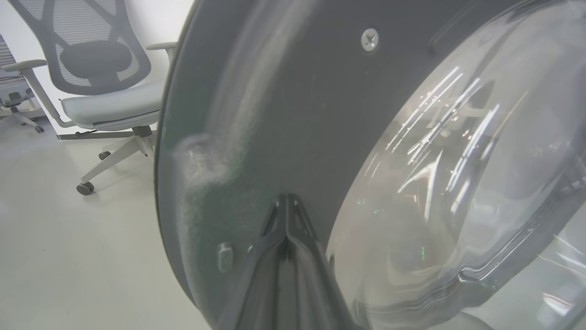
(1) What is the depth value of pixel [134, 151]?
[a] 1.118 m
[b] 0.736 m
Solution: a
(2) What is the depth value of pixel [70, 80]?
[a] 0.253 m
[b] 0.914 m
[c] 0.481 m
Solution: b
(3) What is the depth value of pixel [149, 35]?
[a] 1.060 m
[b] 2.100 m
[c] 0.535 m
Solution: a
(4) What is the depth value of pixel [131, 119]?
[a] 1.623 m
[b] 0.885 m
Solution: b
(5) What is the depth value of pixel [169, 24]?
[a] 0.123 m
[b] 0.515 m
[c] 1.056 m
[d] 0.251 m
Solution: c
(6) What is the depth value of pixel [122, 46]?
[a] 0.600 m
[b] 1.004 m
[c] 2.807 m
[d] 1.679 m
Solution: b
